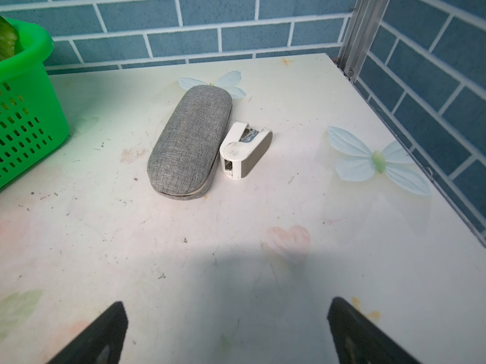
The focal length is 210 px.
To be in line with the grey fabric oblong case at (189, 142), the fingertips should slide 0.03 m left.
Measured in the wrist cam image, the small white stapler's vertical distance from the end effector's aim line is 0.03 m up.
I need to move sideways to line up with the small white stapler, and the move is 0.02 m right.
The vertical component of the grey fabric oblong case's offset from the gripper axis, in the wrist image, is 0.04 m up.
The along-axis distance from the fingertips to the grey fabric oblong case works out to 0.13 m.
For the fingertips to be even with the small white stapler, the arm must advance 0.14 m.
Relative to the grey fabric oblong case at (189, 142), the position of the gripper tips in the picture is lower.
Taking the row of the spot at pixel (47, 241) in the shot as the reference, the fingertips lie below it.
